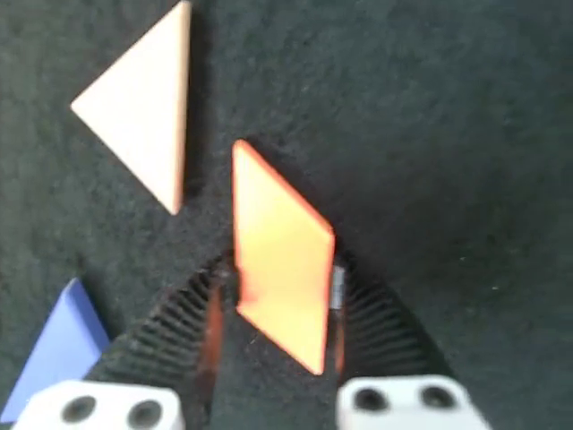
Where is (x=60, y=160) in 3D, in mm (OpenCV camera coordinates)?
(-58, -13, 108)

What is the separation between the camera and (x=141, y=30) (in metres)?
0.094

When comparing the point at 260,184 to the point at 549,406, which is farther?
the point at 549,406

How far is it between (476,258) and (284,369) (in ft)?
0.234

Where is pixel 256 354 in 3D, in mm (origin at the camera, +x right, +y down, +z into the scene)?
(-8, 48, 135)

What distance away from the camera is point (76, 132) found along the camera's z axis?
0.342 ft

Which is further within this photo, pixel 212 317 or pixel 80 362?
pixel 80 362

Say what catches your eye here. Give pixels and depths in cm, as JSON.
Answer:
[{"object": "orange parallelogram", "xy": [278, 225], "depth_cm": 10.7}]

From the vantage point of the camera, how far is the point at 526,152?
105 millimetres

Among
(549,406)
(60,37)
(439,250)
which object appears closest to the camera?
(60,37)

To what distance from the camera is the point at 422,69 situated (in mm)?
96

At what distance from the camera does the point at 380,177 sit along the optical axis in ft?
0.354

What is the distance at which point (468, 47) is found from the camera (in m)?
0.094

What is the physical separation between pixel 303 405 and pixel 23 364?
98 mm

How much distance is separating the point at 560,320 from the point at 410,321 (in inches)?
2.53

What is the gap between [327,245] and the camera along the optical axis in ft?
0.352

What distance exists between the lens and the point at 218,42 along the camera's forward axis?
0.095m

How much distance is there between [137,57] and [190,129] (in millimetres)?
20
